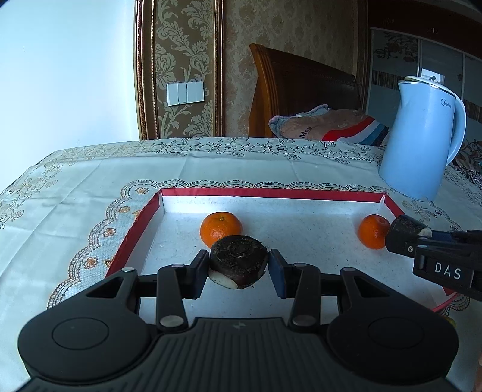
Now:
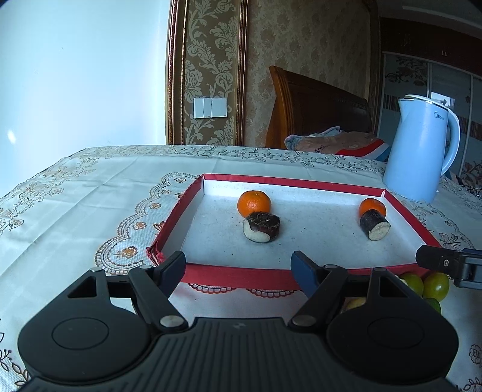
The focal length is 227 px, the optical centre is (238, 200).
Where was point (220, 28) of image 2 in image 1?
[193, 7]
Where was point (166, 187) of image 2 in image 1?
[125, 202]
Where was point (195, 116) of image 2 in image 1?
[169, 103]
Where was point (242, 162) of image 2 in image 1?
[216, 159]
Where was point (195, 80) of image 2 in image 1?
[167, 64]
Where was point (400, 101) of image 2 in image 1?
[401, 83]
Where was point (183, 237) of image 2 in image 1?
hidden
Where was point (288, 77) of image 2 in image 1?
[271, 55]
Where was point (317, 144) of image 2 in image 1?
[304, 125]
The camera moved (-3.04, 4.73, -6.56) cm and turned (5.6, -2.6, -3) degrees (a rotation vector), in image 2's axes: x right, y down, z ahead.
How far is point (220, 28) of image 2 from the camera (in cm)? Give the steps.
Match in image 1: (193, 7)
Lens distortion: too large to triangulate
Depth ≈ 80.0 cm
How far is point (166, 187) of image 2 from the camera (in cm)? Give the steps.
Match in image 1: (125, 202)
Lens distortion: too large to triangulate
Depth ≈ 37.7 cm
